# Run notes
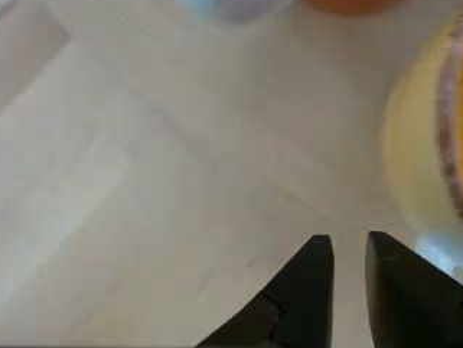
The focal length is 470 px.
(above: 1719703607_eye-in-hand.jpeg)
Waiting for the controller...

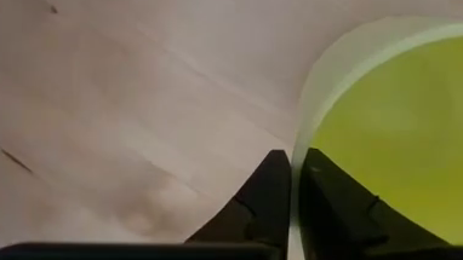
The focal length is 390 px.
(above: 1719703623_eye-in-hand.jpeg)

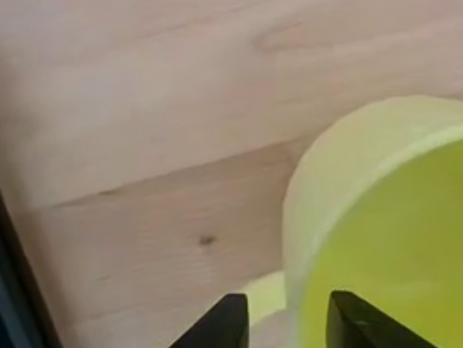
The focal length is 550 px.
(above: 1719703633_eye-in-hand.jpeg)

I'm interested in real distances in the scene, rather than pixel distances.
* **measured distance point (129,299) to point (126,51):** 96 mm
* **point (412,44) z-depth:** 188 mm
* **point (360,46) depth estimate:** 190 mm
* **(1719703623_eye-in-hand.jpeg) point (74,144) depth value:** 214 mm
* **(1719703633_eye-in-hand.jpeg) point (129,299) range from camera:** 218 mm
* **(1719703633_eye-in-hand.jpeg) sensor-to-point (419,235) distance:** 194 mm
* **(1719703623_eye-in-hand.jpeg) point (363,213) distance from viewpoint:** 67 mm
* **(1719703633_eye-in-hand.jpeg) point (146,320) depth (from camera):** 220 mm
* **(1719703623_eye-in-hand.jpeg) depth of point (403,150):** 159 mm
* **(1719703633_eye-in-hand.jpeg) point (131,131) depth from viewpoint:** 202 mm
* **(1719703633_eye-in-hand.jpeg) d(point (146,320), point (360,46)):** 132 mm
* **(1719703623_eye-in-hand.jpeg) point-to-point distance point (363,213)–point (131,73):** 153 mm
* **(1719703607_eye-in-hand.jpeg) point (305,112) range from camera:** 186 mm
